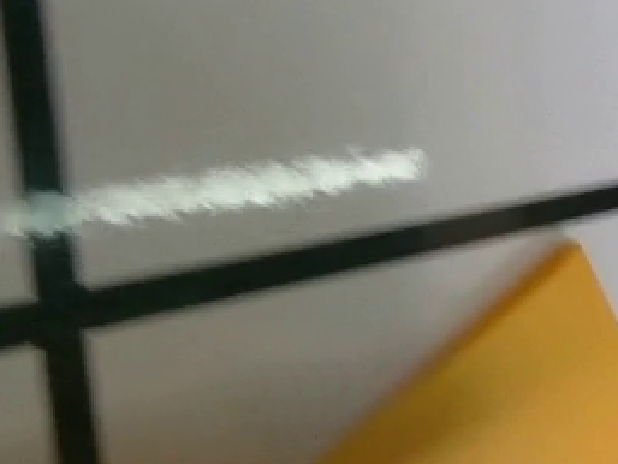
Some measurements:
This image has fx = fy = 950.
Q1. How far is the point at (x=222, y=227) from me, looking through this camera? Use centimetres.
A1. 9.2

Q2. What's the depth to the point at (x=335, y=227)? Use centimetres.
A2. 9.8

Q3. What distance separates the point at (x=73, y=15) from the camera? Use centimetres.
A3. 8.4

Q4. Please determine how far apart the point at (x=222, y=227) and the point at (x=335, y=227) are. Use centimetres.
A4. 1.2

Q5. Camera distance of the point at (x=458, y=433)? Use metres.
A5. 0.107

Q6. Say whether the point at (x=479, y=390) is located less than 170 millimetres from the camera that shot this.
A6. Yes.

